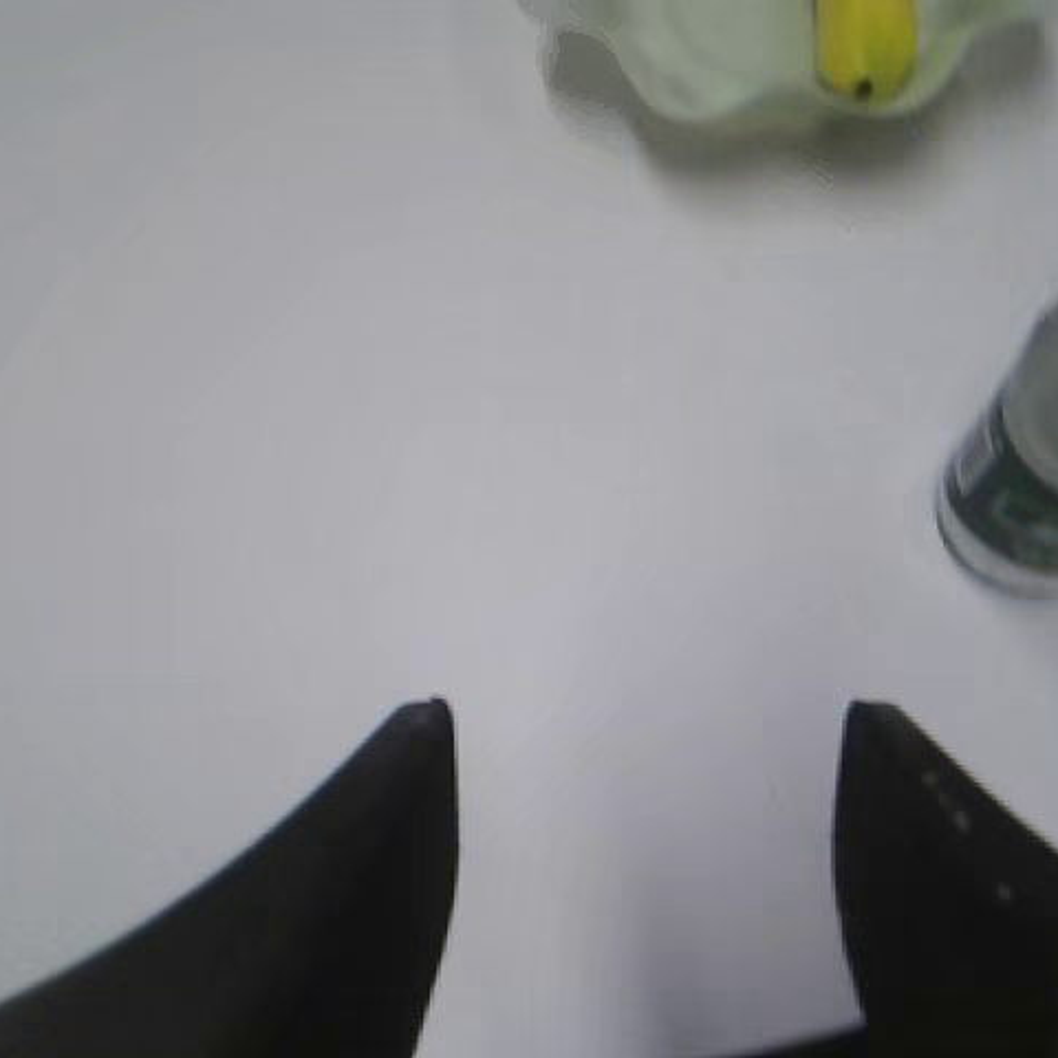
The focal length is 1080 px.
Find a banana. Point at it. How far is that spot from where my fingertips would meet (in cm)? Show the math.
Where the fingertips would meet: pixel (642, 775), depth ≈ 12.0 cm
Banana: pixel (865, 40), depth ≈ 35.5 cm
Forward = object depth - fingertip depth = 35.5 - 12.0 = 23.5 cm
Right of the fingertips ≈ 7.7 cm
Down from the fingertips ≈ -17.8 cm
Total distance = √(forward² + right² + down²) = √(23.5² + 7.7² + (-17.8)²) = 30.5 cm
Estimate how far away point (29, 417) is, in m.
0.371
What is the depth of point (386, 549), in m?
0.346
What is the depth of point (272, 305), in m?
0.386
